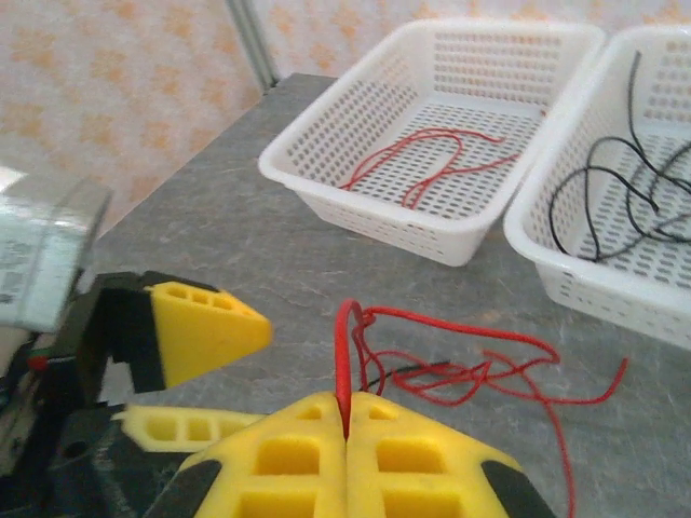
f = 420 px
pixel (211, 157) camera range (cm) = 69
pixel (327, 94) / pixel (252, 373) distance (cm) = 33
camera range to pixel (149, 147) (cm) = 71
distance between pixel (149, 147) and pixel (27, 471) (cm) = 67
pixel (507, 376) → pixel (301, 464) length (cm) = 32
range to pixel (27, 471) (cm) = 13
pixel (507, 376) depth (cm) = 35
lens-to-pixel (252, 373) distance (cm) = 41
